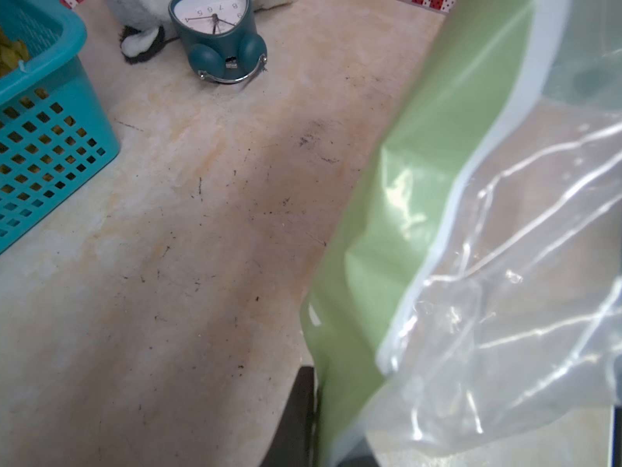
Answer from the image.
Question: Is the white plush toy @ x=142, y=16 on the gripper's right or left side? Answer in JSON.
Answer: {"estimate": "left"}

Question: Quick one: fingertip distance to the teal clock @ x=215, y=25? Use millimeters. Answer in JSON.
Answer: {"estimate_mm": 327}

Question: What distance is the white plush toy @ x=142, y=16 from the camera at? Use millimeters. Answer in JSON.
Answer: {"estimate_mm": 294}

